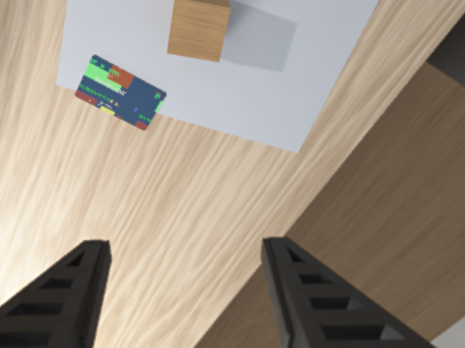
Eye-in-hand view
the cube horizontal side vs hand: right
the card lateral displacement relative to the gripper (centimeters; count right as positive): -7
sideways move to the surface at <104, 124> (centimeters; use signs: + is right): -9
